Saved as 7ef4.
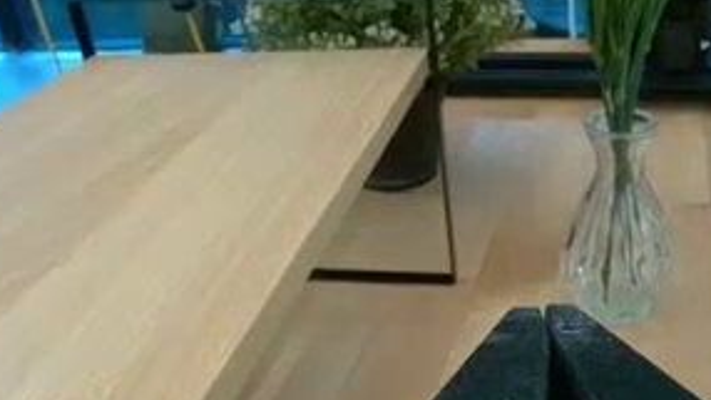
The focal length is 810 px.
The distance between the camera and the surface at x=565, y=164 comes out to 61 cm.
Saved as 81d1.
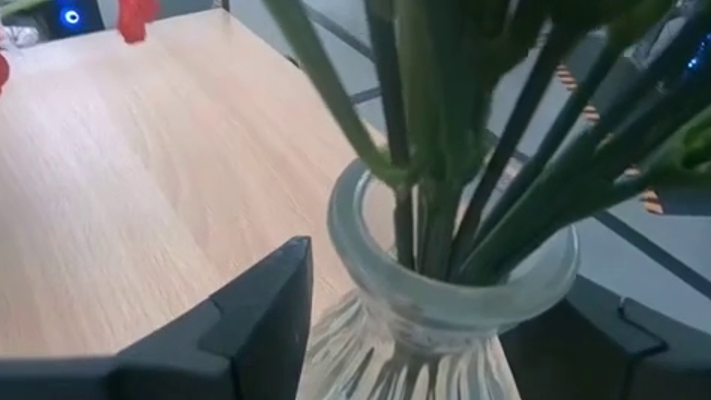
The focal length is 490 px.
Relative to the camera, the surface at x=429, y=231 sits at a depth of 7 cm.
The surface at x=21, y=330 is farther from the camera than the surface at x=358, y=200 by 8 cm.
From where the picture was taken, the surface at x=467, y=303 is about 7 cm away.
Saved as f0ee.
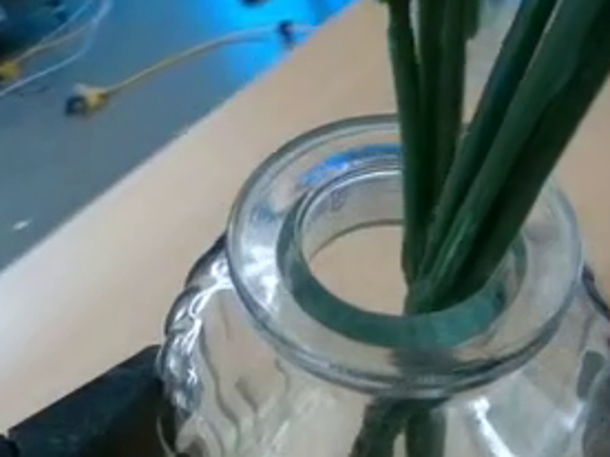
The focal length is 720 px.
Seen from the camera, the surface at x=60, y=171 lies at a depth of 249 cm.
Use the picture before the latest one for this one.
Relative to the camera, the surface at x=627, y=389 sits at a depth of 6 cm.
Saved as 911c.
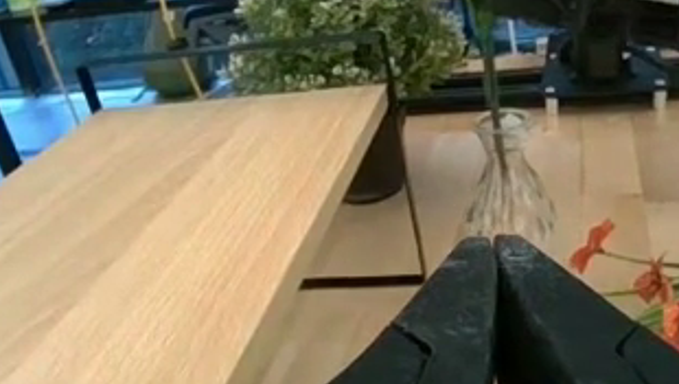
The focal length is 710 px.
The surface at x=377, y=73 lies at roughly 52 cm from the camera.
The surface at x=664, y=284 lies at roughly 41 cm from the camera.
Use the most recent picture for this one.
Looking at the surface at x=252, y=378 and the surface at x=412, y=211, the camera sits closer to the surface at x=252, y=378.
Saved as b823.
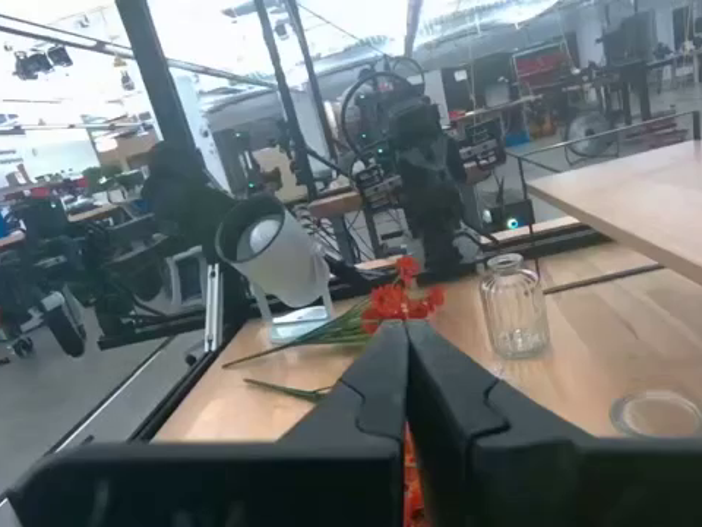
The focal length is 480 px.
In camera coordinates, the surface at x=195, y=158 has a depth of 71 cm.
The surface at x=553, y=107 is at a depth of 392 cm.
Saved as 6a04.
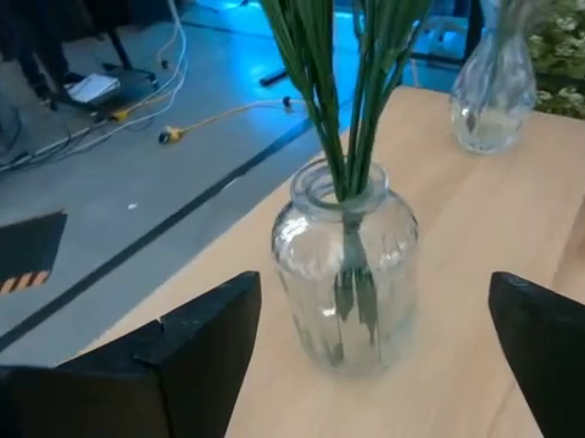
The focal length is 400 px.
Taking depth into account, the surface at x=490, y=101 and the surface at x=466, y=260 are 12 cm apart.
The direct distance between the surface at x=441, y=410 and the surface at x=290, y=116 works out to 277 cm.
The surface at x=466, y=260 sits 23 cm from the camera.
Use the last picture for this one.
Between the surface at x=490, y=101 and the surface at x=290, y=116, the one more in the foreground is the surface at x=490, y=101.
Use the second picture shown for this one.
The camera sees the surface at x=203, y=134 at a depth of 24 cm.
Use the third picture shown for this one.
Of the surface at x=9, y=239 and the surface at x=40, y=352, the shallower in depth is the surface at x=40, y=352.
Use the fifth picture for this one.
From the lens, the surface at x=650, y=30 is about 366 cm away.
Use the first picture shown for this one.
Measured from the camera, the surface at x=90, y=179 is 33 cm away.
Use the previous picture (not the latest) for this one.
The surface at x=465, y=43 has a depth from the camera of 373 cm.
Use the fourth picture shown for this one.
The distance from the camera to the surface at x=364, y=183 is 61 cm.
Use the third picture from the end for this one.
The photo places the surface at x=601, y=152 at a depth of 62 cm.
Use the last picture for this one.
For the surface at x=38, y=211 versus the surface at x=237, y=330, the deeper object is the surface at x=38, y=211.
